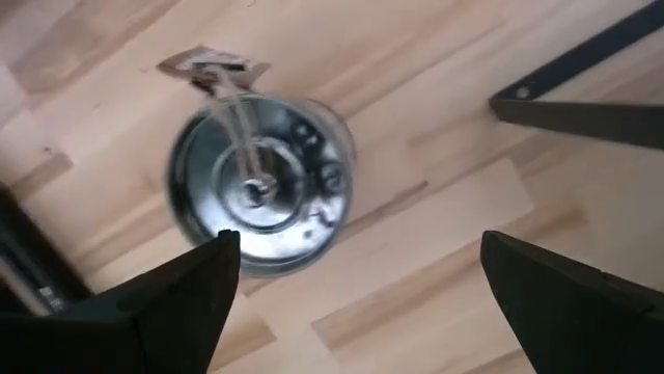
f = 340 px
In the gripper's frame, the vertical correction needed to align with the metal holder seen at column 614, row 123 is 0.039 metres up.
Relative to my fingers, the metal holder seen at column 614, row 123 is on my right.
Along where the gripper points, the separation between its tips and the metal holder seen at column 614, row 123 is 0.012 metres.
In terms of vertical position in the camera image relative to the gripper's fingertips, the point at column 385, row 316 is further down.
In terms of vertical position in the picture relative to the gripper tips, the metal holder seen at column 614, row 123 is further up.
